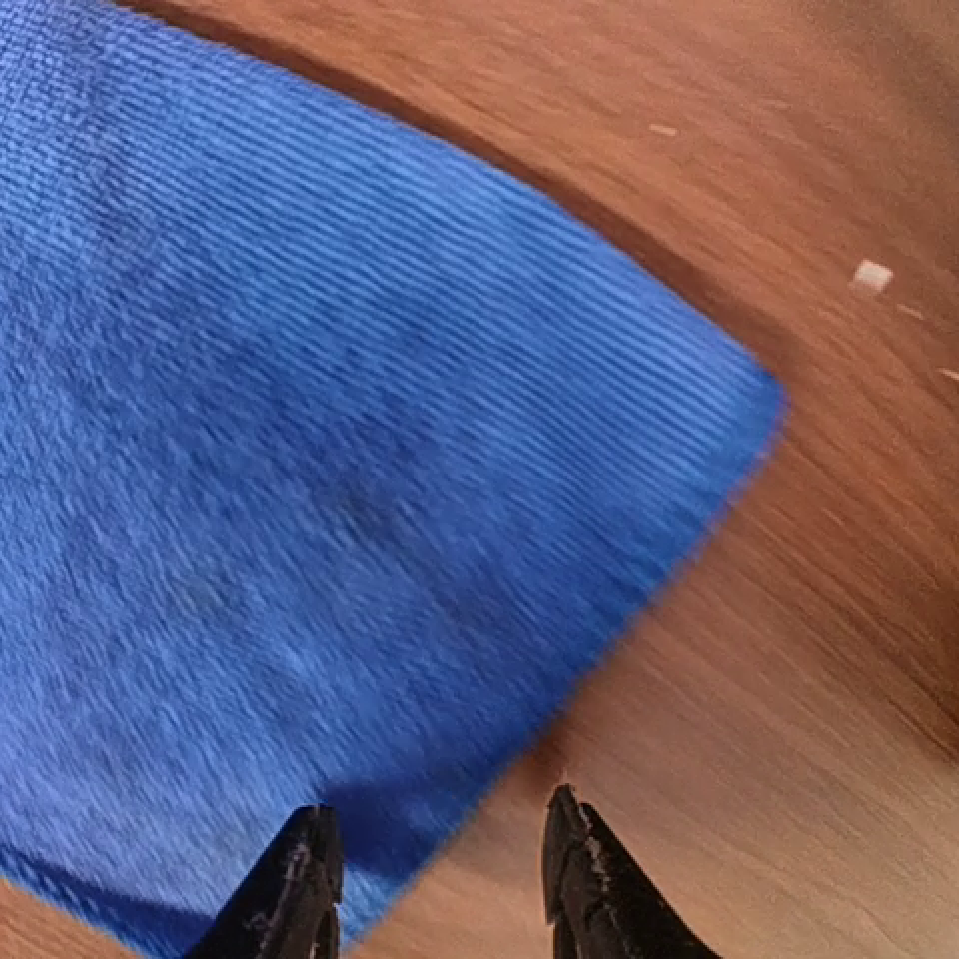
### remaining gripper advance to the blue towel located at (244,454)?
0.6 inches more.

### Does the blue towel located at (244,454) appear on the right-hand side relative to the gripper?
No

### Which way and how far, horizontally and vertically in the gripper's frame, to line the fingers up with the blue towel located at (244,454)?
The gripper should go 1.0 inches left and 2.2 inches up.

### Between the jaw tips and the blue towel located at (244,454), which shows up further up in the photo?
The blue towel located at (244,454) is further up in the photo.

